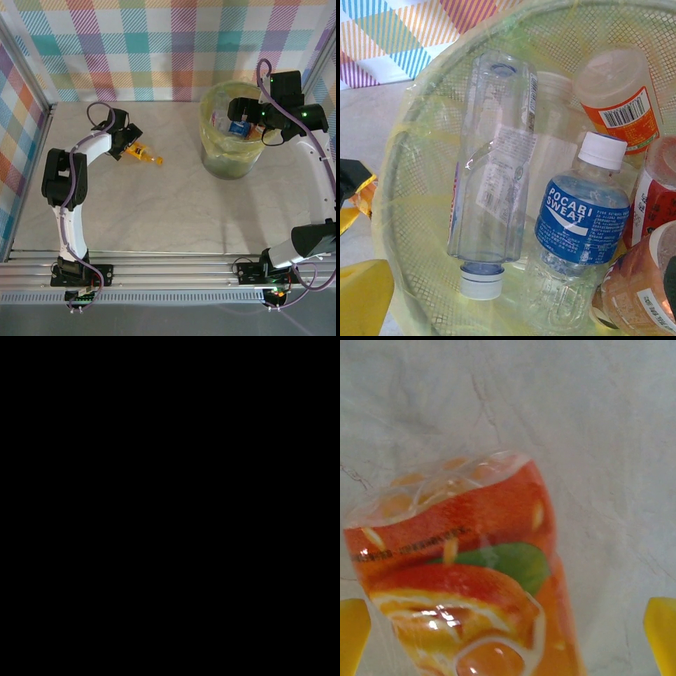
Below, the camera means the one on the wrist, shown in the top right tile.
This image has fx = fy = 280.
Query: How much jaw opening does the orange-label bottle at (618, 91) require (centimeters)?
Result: About 5.5 centimeters across.
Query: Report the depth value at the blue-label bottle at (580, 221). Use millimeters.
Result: Roughly 186 millimeters from the viewpoint.
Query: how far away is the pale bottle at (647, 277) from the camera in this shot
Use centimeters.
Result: Somewhere near 13.5 centimeters.
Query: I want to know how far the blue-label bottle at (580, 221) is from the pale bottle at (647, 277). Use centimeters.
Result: Just about 5.9 centimeters.
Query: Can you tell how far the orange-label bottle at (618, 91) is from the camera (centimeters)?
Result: Around 20.6 centimeters.
